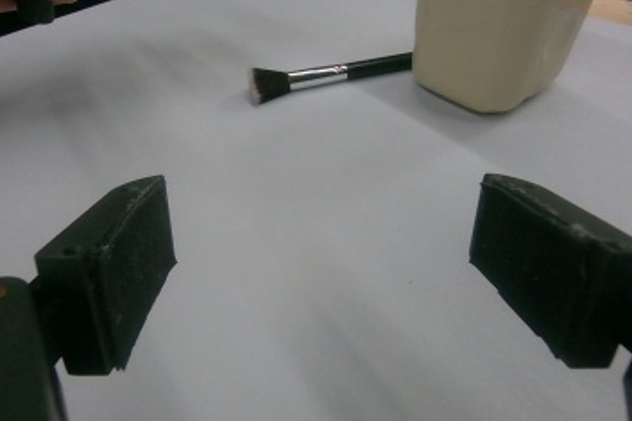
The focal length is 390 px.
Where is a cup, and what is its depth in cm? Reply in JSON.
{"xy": [493, 47], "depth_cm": 22.4}
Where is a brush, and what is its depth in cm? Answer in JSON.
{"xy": [328, 76], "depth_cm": 30.2}
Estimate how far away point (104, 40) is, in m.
0.431
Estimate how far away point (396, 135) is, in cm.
25.7
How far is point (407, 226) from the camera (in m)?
0.204
